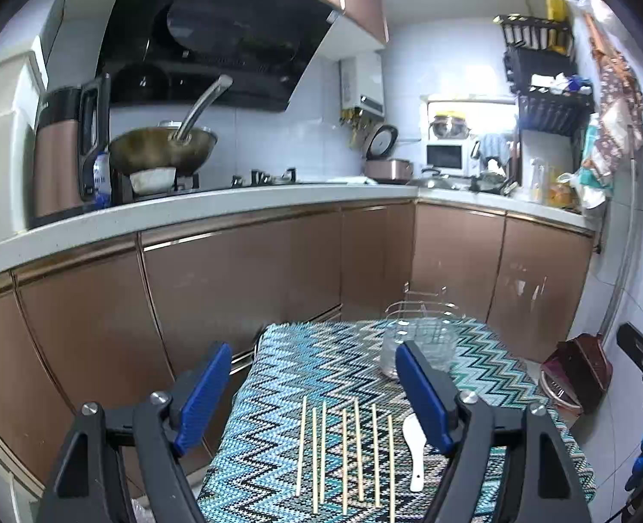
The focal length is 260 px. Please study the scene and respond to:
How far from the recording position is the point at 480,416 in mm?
66

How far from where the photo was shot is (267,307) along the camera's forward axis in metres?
0.638

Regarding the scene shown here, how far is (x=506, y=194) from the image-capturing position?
117.1 centimetres

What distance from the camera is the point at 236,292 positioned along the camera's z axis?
55.8cm

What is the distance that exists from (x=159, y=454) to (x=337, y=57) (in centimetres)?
184.9

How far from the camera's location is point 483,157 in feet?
3.821

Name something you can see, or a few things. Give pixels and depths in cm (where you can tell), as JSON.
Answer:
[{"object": "dark red dustpan", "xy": [576, 370]}, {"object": "wire rack", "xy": [421, 340]}, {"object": "zigzag-patterned cloth", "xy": [301, 366], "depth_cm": 50.4}, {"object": "white spoon", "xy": [415, 450], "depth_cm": 29.1}]

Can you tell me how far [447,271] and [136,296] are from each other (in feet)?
4.036

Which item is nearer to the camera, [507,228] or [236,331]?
[236,331]

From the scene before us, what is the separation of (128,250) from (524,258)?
133.0cm

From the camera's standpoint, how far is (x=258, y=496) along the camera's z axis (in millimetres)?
229

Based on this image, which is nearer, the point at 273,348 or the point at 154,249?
the point at 154,249

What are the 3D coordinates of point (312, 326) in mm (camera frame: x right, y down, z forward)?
(-21, 162, 650)

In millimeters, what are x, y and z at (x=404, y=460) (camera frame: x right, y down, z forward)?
(120, 279, 281)

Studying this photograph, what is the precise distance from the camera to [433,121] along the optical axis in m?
1.491

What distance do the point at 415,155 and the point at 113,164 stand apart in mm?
1746

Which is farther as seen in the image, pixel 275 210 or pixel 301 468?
pixel 275 210

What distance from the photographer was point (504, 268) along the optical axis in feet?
3.210
